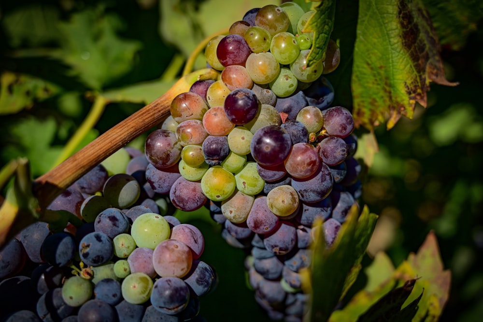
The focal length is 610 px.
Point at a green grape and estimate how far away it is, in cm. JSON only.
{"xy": [149, 230], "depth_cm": 21.8}
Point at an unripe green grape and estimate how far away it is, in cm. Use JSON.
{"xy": [218, 183], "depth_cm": 22.2}
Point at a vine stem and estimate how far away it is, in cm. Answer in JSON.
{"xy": [112, 141], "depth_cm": 21.8}
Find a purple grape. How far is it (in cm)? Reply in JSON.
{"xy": [270, 145], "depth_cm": 21.1}
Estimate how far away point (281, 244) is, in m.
0.236
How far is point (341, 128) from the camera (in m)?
0.224
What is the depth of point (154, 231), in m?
0.218
